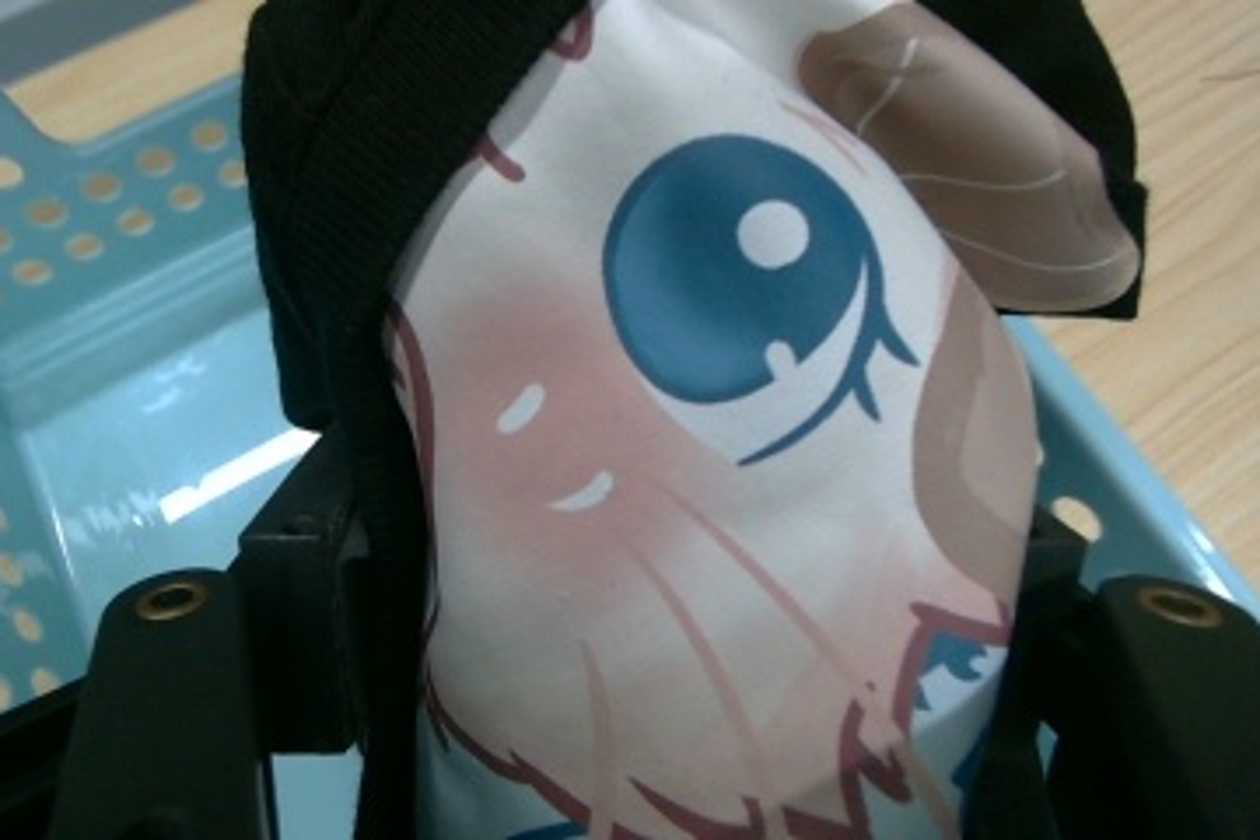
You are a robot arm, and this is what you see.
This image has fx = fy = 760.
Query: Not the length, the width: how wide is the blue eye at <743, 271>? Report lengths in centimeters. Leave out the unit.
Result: 2.0
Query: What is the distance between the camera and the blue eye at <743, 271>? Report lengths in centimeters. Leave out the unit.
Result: 5.7
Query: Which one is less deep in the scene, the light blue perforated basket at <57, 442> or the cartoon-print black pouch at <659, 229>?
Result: cartoon-print black pouch
